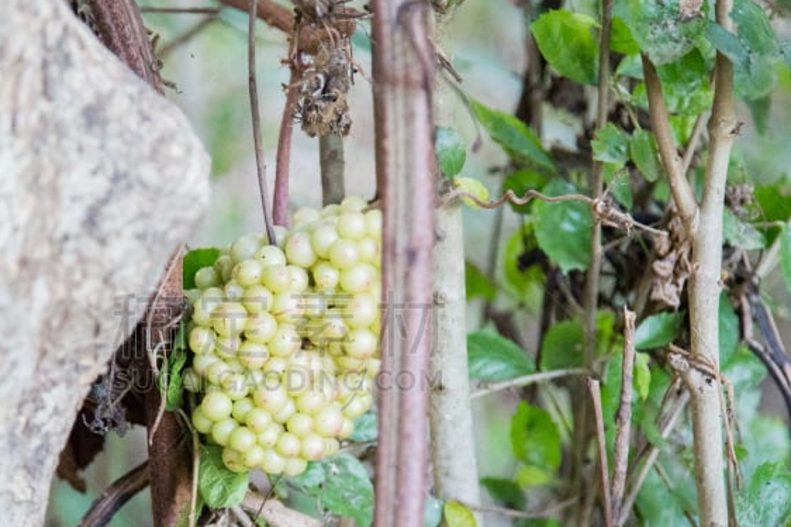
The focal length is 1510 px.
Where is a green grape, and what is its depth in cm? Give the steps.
Location: (289, 338)
Edges: (241, 471), (345, 200)
Span in pixels = √((345 - 241)² + (471 - 200)²) = 290 px
True span ≈ 10.8 cm
Distance = focal length × true span / span in pixels = 1510 × 10.8 / 290 = 56.2 cm
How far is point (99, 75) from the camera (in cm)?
47.0
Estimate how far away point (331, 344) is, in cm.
56.7
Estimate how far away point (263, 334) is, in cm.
54.9
